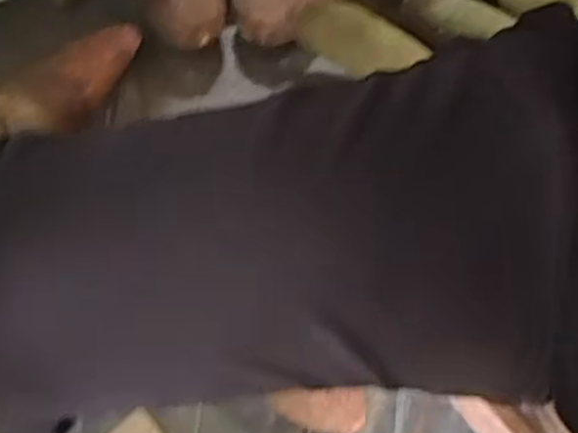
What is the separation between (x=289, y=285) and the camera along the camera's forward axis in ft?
0.95

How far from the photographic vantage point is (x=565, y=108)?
0.36 m

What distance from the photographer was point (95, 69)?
65.1cm

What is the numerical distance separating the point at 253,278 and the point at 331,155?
0.225 feet

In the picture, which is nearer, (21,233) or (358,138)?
(21,233)

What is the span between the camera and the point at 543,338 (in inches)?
14.44

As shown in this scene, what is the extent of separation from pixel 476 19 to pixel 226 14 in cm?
23.9

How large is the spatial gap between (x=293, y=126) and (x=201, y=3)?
1.259 feet

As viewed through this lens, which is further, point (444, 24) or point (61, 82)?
point (444, 24)

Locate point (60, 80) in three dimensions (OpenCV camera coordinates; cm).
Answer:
(-20.0, -11.9, 63.5)

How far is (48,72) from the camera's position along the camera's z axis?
0.63 metres

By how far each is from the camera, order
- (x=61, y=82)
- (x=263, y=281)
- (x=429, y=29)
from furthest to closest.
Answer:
1. (x=429, y=29)
2. (x=61, y=82)
3. (x=263, y=281)

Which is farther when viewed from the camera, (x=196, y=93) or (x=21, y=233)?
(x=196, y=93)

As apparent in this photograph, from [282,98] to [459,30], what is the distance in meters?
0.44

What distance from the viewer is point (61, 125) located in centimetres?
64.6

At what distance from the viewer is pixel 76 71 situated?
64.2cm

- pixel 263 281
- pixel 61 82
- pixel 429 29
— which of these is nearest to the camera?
pixel 263 281

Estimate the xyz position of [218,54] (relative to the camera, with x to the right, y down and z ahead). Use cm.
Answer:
(-7.2, -16.4, 74.9)

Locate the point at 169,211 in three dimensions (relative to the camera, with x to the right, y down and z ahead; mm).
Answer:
(-46, -2, 285)

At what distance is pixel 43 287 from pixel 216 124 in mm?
101

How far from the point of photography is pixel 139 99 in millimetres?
708

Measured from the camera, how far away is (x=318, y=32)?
65.7 centimetres

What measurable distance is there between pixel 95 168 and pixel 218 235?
0.05 metres
